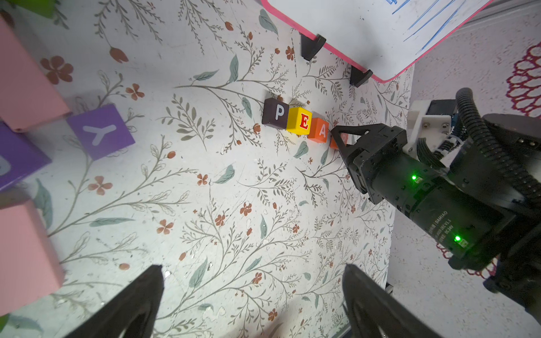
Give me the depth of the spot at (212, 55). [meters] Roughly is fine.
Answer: 0.19 m
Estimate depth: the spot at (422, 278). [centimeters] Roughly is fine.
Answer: 61 cm
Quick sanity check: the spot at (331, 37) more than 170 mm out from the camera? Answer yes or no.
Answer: Yes
